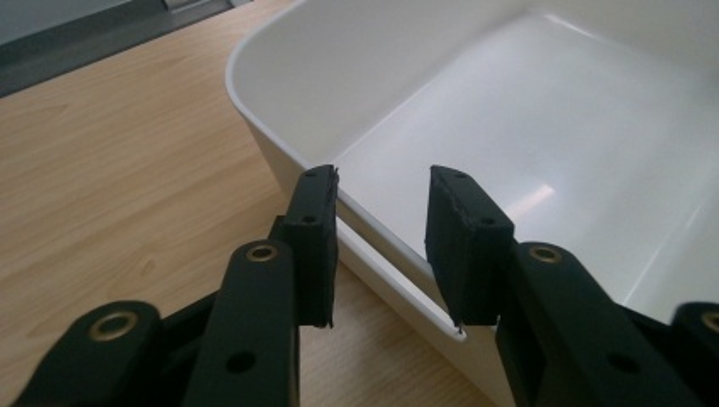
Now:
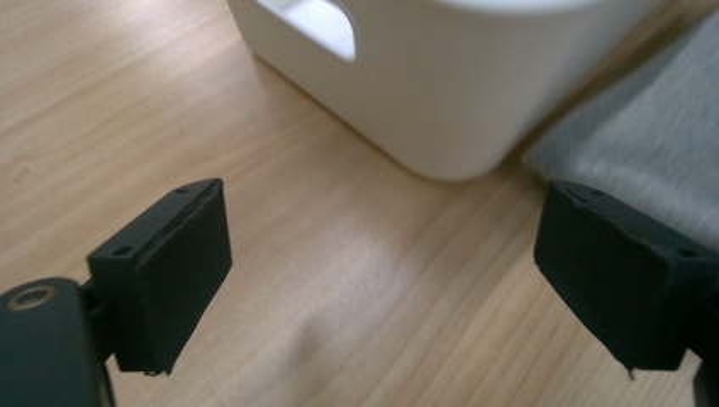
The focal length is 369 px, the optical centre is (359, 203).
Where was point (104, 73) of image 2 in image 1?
[228, 163]
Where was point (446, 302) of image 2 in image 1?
out of view
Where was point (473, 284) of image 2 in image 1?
out of view
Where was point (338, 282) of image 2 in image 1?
out of view
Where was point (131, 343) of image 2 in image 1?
on the gripper
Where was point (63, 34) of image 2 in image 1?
[194, 110]
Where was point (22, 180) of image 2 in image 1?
[148, 273]
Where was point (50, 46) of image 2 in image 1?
[181, 122]
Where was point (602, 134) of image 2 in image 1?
out of view
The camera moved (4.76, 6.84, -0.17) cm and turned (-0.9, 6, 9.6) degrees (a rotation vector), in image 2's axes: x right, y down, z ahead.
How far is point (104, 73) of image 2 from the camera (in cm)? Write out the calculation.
Same point in image 1: (228, 163)
Lens distortion: small
With the camera's turn undone = (228, 163) rotated by (0.9, -6, -9.6) degrees = (177, 182)
Parallax in y = 182 - 73 = 109 px
Pixels from centre = 182 - 203 = -21 px
Depth = (focal length * move down - pixels from centre * move ahead) / parallax = (369 * 6.84 - (-21) * (-0.17)) / 109 = (2523.96 - 3.57) / 109 = 2520.39 / 109 = 23.1 cm
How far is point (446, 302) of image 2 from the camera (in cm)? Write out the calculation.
Same point in image 1: out of view, so can't triangulate
Estimated depth: about 15.1 cm
